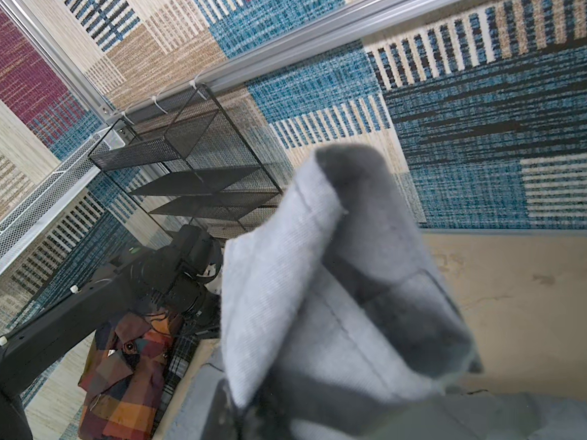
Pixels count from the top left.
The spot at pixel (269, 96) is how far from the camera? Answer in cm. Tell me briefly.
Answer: The spot at pixel (269, 96) lies at roughly 59.0 cm from the camera.
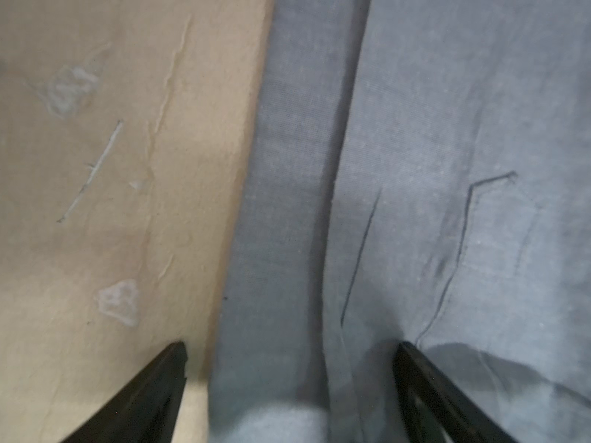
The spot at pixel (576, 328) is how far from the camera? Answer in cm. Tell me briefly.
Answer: The spot at pixel (576, 328) lies at roughly 8.9 cm from the camera.
